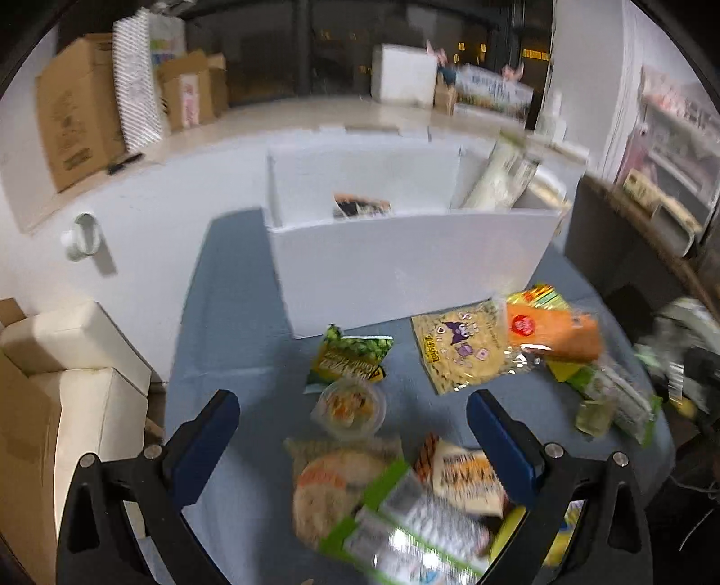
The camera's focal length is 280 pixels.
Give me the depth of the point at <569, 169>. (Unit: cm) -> 44.5
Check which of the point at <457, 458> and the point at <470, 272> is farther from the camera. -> point at <470, 272>
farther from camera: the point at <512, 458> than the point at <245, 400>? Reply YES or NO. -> NO
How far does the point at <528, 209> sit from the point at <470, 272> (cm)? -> 12.5
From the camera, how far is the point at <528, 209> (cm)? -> 25.9
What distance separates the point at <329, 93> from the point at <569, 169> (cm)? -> 75.5
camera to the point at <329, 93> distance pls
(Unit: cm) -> 70.3
